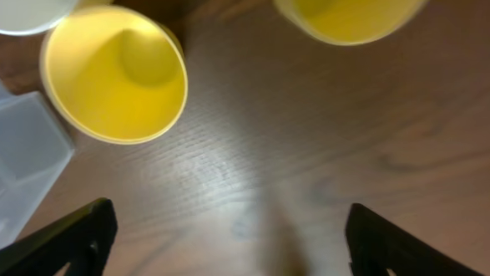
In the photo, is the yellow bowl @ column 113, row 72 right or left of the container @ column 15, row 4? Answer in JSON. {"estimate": "right"}
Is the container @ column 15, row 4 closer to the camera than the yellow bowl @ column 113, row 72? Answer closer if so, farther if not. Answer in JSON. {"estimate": "closer"}
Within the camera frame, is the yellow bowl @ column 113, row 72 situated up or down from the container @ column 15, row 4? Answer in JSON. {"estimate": "down"}
